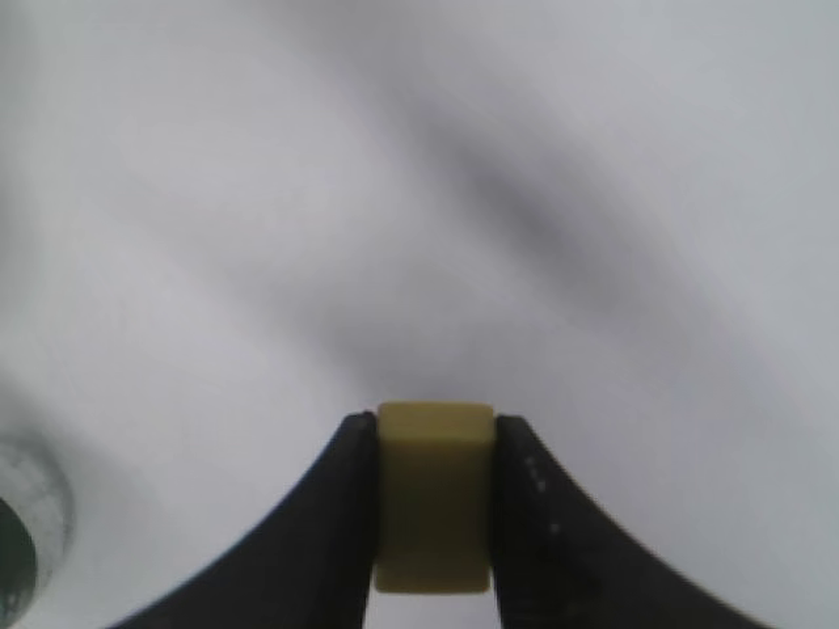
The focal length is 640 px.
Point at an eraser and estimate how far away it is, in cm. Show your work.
Position in the image: (433, 495)
Opposite edges: (433, 594), (436, 402)
Size in the image = sqrt((436 - 433)^2 + (594 - 402)^2) = 192 px
Real size ≈ 3.5 cm
Distance = focal length * real size / size in the image = 640 * 3.5 / 192 = 11.7 cm
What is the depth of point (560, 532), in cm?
7.9
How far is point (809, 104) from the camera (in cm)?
19.6
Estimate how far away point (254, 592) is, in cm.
6.7
